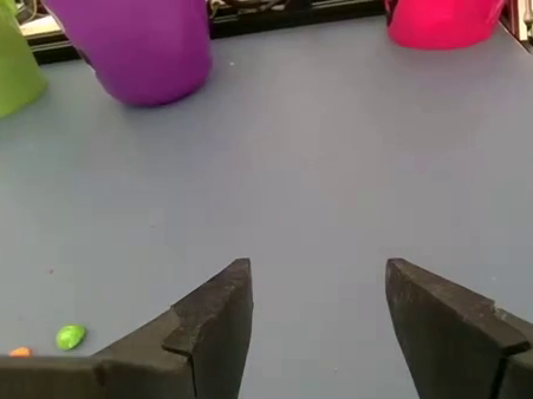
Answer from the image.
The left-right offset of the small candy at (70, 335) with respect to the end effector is 12.7 cm left.
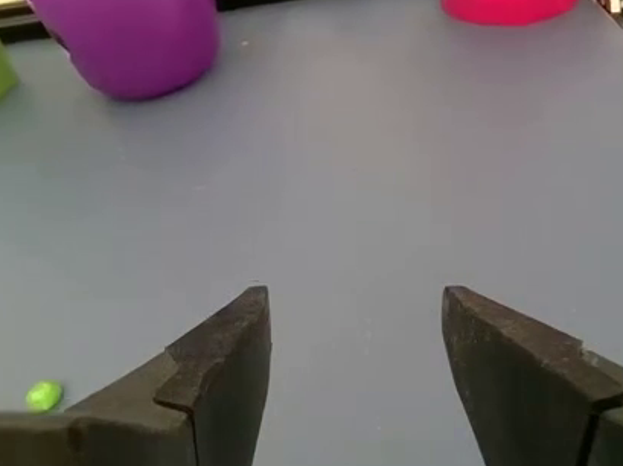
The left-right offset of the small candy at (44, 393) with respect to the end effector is 12.7 cm left.
